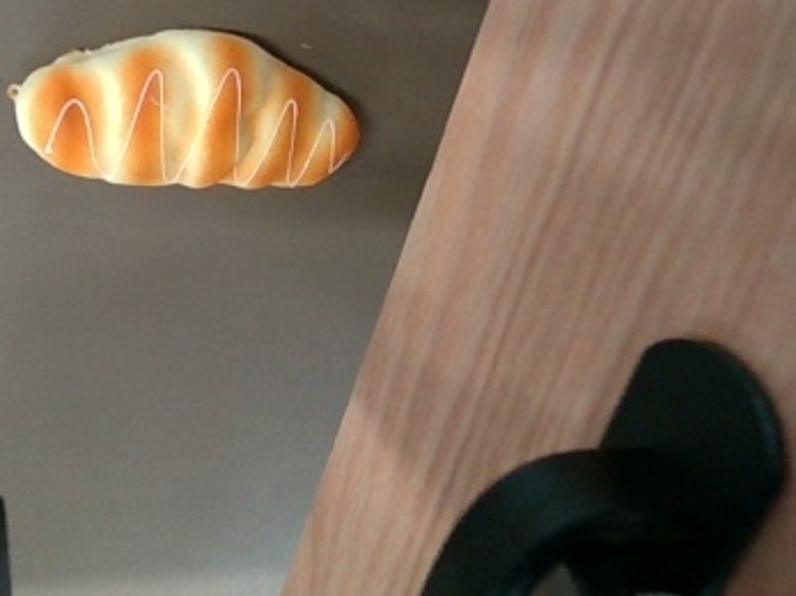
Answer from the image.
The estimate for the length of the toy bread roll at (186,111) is 13 cm.
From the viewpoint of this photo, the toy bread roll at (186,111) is 33 cm away.
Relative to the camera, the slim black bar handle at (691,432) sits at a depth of 13 cm.
